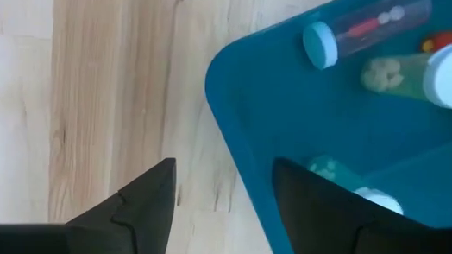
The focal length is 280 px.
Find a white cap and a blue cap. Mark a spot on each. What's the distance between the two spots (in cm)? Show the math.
White cap: at (443, 75), depth ≈ 11.5 cm
Blue cap: at (321, 45), depth ≈ 15.2 cm
Gap across the image ≈ 4.1 cm
Depth gap = 15.2 - 11.5 = 3.7 cm
Straight-line distance = sqrt(gap across the image^2 + depth gap^2) = sqrt(4.1^2 + 3.7^2) = 5.5 cm
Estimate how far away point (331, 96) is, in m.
0.180
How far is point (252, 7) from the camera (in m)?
0.172
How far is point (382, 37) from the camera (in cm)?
15.9
